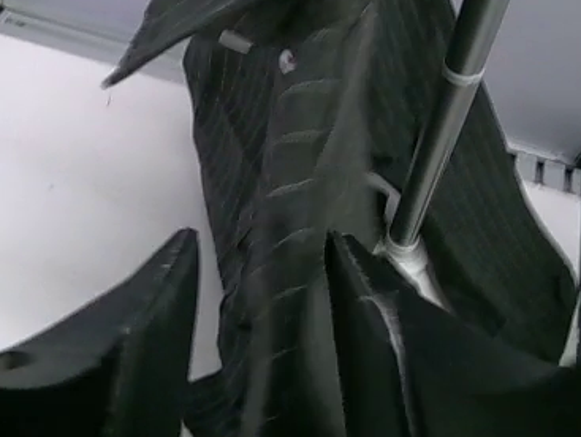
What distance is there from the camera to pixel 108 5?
69.7cm

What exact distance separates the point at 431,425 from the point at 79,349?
4.5 centimetres

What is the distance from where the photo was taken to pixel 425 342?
0.279 feet

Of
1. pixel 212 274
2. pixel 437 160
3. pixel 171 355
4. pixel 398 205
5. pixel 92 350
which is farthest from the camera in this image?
pixel 212 274

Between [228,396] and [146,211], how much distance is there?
19.2 cm

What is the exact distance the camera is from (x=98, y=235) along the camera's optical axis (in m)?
0.554

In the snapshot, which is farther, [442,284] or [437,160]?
[442,284]

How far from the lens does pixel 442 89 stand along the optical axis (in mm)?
354

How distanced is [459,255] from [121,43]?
0.449m

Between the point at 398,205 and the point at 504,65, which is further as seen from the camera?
the point at 504,65

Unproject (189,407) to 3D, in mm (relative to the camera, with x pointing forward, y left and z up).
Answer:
(486, 79, -145)

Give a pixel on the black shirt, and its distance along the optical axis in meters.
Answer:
[304,148], 0.161 meters

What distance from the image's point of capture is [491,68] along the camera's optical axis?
2.029 feet

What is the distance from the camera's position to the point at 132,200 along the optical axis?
0.574 meters

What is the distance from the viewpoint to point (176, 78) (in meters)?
0.658

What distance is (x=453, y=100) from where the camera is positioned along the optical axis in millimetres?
355

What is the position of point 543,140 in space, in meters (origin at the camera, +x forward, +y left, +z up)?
(0.672, -0.276, 0.086)

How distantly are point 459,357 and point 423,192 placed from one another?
0.378 m
